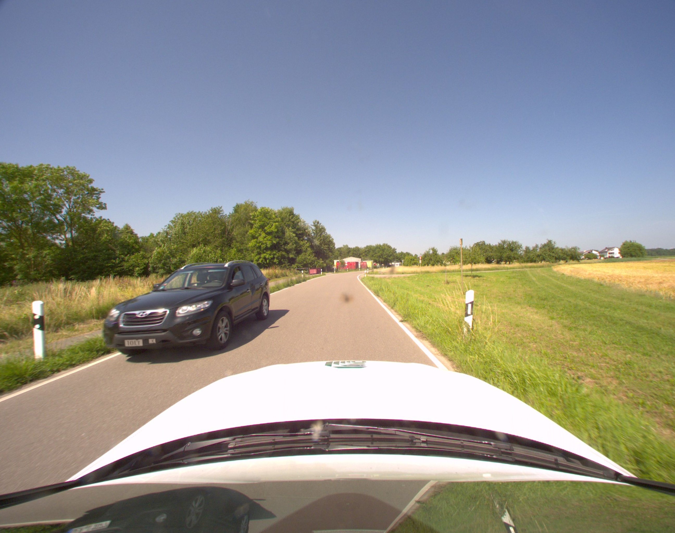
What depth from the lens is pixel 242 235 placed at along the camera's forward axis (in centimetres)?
4933

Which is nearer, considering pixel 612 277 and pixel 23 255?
pixel 612 277

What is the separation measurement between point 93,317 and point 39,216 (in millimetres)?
36156

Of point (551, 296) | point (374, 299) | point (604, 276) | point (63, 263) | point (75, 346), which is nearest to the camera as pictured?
point (75, 346)

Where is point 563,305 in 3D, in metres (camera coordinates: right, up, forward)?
(10.10, -1.82, 11.51)

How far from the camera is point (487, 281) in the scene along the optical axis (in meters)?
29.8

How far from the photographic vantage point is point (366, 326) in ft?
20.9

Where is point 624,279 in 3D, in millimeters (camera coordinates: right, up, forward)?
(20099, -989, 17963)

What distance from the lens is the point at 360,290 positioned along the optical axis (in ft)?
51.2

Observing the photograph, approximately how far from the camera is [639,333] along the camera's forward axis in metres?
6.98

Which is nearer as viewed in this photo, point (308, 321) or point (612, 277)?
point (308, 321)

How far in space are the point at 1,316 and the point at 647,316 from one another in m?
19.7

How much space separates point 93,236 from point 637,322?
5341 centimetres

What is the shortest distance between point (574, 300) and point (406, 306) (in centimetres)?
1126

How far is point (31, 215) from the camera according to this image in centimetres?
2967

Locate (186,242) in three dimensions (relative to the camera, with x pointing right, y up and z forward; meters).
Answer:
(-27.00, 3.81, 43.71)

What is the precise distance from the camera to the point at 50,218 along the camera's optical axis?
29750 mm

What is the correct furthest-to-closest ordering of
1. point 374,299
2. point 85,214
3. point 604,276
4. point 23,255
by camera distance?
point 85,214
point 23,255
point 604,276
point 374,299

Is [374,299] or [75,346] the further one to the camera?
[374,299]

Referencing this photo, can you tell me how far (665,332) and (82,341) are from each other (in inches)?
558

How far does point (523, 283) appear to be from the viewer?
2398 centimetres

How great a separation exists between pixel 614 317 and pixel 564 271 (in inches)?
1328

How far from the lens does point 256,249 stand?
145 feet
